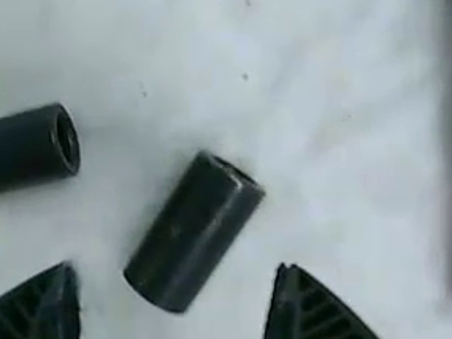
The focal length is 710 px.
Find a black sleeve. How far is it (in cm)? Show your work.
Position in the image: (191, 233)
Opposite edges: (147, 300), (235, 167)
Size in the image = sqrt((235 - 147)^2 + (300 - 167)^2) = 159 px
Physical size: about 3.8 cm
Distance = focal length * physical size / size in the image = 710 * 3.8 / 159 = 17.0 cm
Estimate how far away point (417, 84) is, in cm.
16.5
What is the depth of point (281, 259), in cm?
17.6
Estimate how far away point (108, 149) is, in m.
0.185
